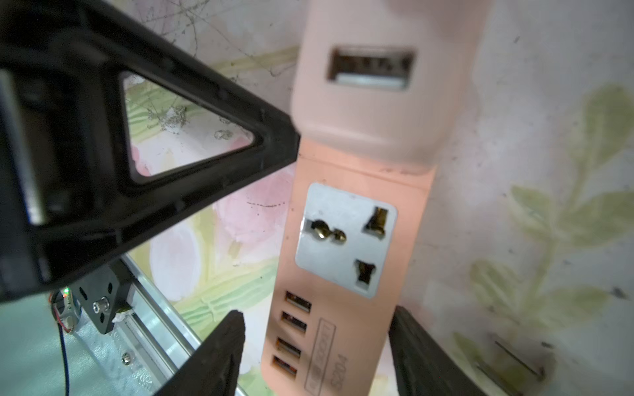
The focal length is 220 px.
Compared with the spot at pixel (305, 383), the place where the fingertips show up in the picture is higher.
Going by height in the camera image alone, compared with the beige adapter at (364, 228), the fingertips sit lower.
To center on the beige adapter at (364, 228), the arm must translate right.
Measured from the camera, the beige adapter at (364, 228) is 3 inches away.
